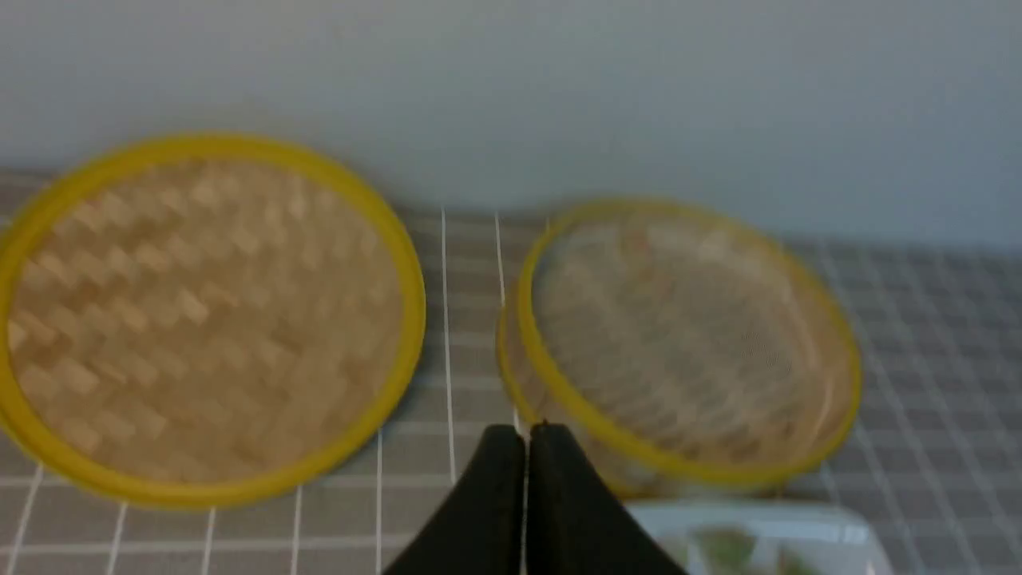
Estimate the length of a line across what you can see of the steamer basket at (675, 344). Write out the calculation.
True span ≈ 22.0 cm
Opposite edges: (537, 241), (816, 465)
Apparent span = √((816 - 537)² + (465 - 241)²) = 358 px
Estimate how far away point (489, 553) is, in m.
0.077
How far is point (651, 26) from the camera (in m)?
0.484
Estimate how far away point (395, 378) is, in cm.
42.8
